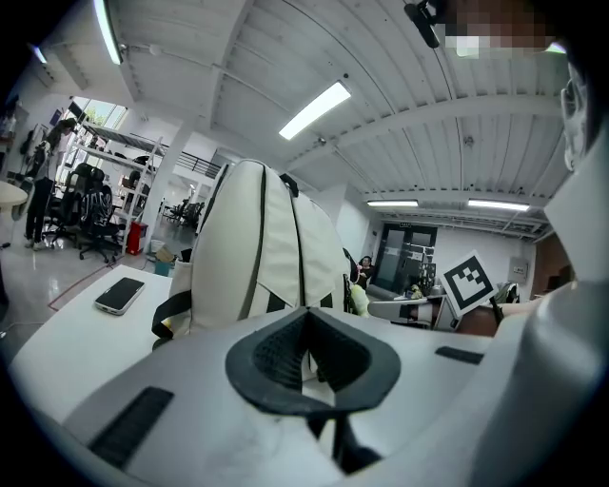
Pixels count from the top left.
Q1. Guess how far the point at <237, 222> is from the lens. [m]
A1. Approx. 0.184 metres.

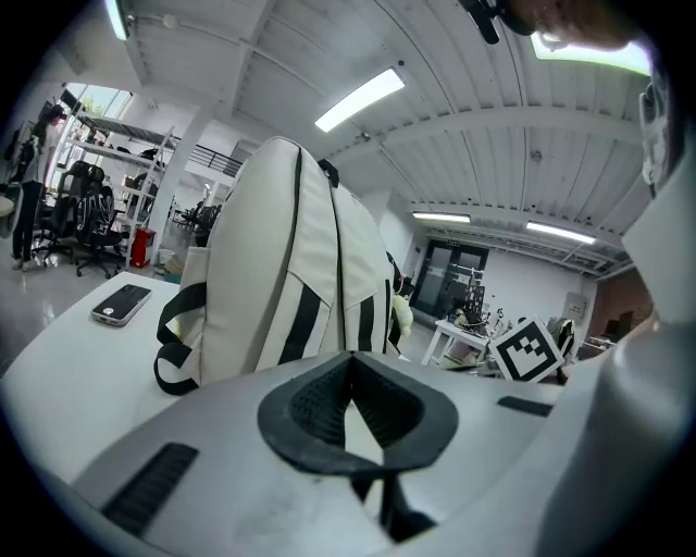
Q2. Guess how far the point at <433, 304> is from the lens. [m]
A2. Approx. 4.743 metres.

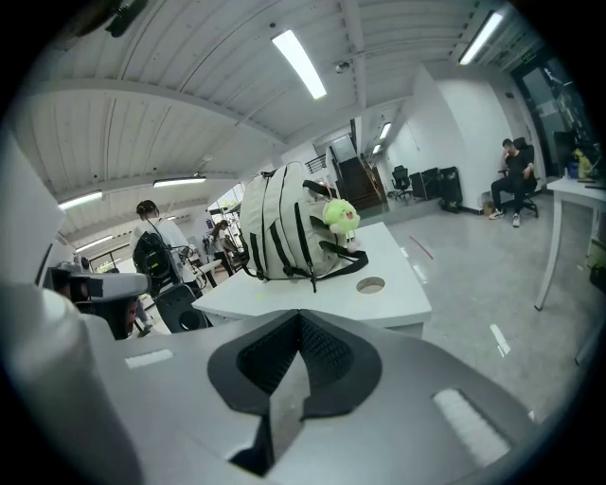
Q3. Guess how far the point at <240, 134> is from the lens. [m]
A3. Approx. 2.292 metres.

